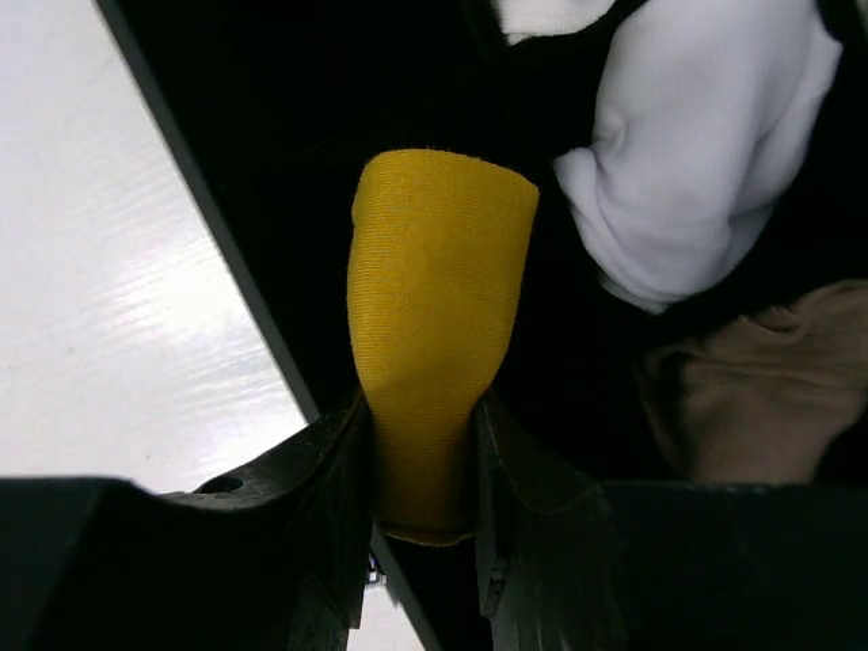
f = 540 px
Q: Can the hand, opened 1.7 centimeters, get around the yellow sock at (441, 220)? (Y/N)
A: N
